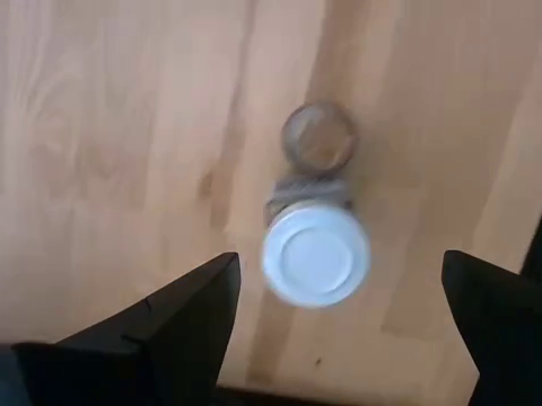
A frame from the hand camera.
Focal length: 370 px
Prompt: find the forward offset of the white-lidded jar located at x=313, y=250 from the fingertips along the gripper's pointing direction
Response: 3.7 centimeters.

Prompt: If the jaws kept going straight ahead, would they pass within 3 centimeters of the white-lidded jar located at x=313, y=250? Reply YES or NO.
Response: YES.

